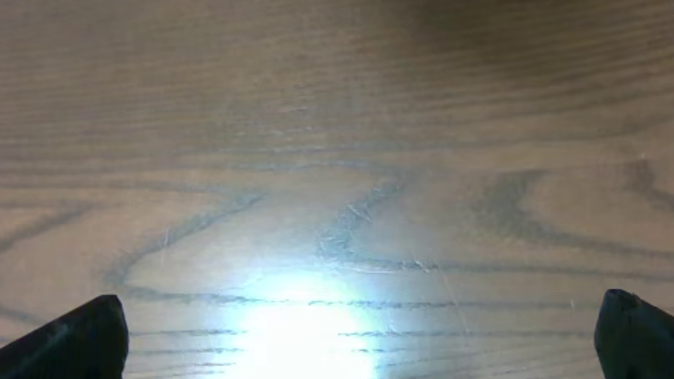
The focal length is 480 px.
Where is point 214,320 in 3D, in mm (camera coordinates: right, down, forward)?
(-72, 77, 293)

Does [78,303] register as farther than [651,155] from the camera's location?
Yes

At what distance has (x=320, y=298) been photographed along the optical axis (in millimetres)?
282

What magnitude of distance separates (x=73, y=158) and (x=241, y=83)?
11.5 centimetres

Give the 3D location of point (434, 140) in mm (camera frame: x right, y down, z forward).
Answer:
(55, -28, 267)

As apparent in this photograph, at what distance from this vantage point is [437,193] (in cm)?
26.9

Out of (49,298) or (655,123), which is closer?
(655,123)

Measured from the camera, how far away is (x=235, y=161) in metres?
0.284

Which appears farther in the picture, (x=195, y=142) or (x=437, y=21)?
(x=195, y=142)

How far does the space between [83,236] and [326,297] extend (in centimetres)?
15.4

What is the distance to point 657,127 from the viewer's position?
9.81 inches

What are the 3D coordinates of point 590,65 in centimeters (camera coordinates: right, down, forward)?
(13.9, -6.8, 25.2)

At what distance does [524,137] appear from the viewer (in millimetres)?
260

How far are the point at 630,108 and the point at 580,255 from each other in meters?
0.085

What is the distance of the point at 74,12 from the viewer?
292 mm

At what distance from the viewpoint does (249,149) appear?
0.282 meters

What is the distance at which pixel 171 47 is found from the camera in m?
0.285

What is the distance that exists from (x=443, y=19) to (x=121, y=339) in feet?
0.752

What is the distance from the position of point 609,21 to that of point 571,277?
5.61 inches

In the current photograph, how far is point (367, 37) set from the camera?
10.54 inches
